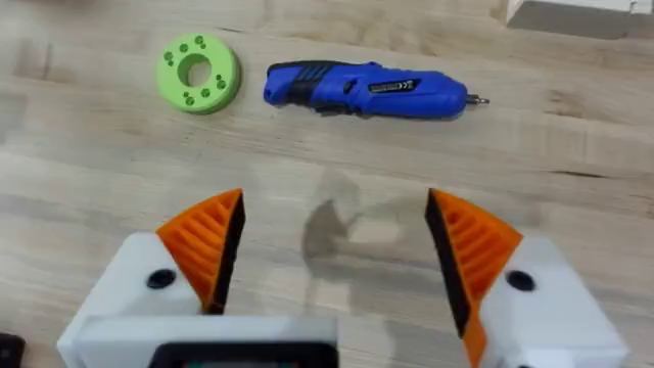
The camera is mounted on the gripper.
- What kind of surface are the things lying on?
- A light wooden surface.
- What's the distance from my viewpoint to point (571, 247)? Roughly is fine.
- Approximately 374 millimetres.
- Need depth of the screwdriver near (364, 89) from the camera. Roughly is fine.
- About 365 millimetres from the camera.
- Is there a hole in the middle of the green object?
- Yes, there is.
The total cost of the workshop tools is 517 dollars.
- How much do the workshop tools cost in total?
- The workshop tools cost 517 dollars in total.
- Tell me the distance from the viewpoint to point (198, 90). Roughly is fine.
- 401 millimetres, roughly.
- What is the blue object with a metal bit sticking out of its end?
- It is a blue electric screwdriver.
